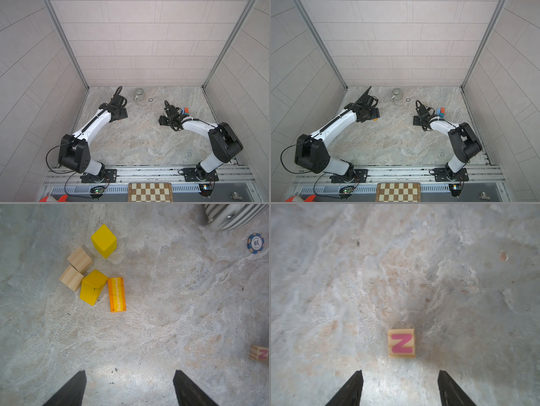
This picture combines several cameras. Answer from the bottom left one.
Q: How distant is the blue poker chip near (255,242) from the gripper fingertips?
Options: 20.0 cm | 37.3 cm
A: 37.3 cm
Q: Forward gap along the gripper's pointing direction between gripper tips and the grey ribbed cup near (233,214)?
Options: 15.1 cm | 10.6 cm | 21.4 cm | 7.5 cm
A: 15.1 cm
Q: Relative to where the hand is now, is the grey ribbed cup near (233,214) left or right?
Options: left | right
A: right
